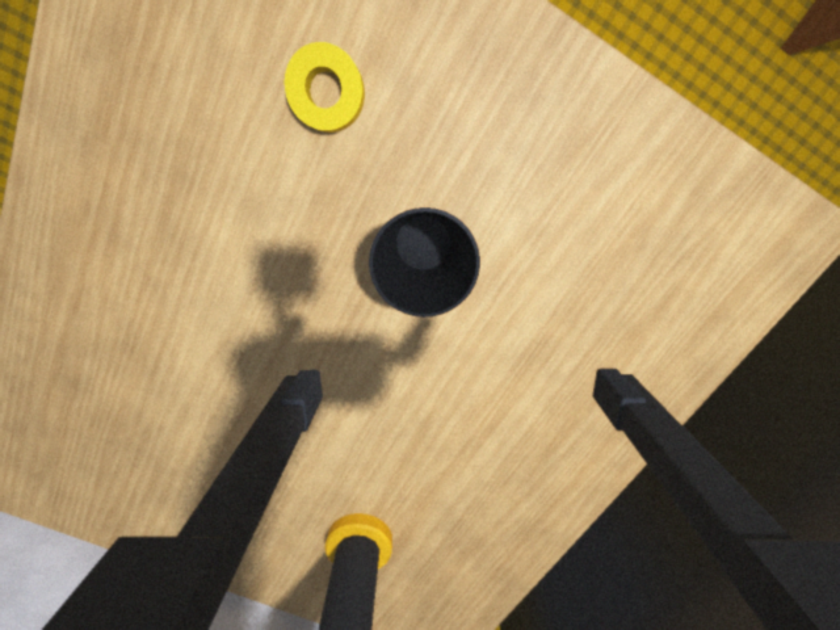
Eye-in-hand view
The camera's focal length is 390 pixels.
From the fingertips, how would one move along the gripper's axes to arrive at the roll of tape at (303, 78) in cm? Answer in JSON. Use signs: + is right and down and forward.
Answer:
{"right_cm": -11.9, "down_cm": -14.7, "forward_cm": 25.3}
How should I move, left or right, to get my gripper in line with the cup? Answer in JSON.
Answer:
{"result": "left"}
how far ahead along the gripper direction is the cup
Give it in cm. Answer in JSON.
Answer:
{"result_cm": 26.6}
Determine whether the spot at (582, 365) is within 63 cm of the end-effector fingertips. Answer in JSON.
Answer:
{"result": true}
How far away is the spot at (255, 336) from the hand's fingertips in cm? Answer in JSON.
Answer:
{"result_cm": 34.9}
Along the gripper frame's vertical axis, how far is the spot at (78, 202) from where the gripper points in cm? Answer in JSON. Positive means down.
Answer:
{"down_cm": -4.3}
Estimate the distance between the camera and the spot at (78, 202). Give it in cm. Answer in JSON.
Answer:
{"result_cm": 38.6}
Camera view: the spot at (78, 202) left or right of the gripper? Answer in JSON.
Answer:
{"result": "left"}
